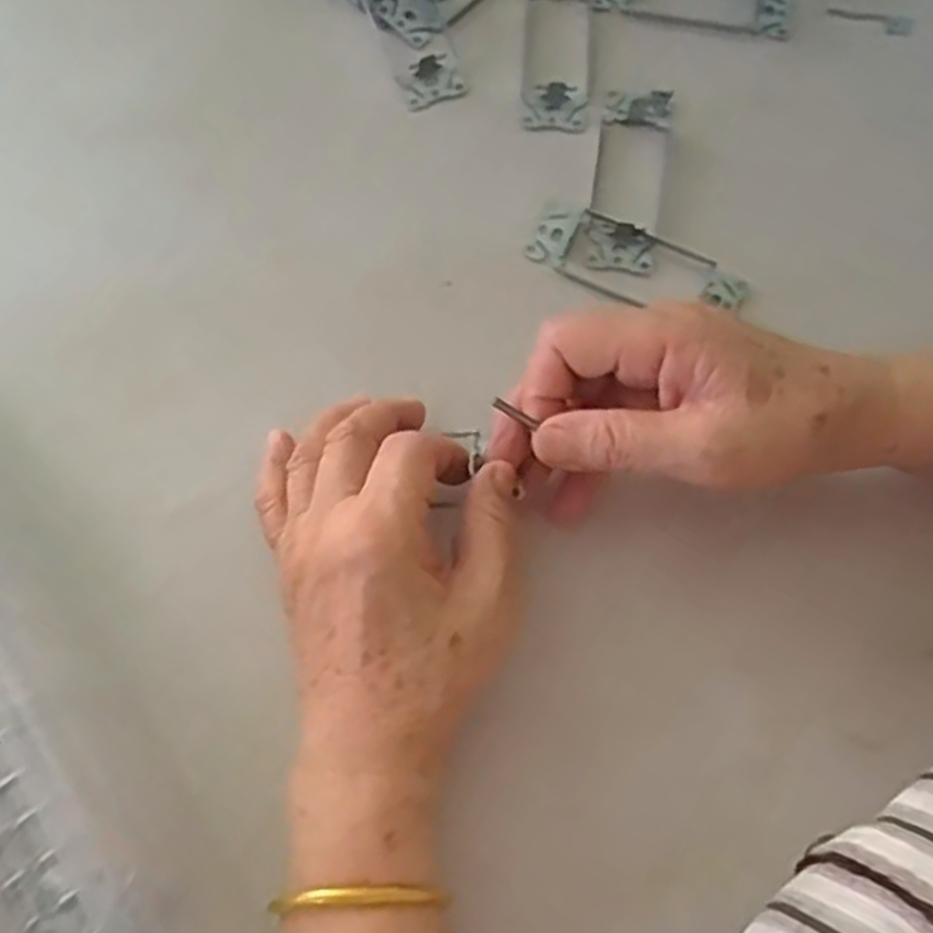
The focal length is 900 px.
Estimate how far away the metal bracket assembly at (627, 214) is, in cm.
44.2
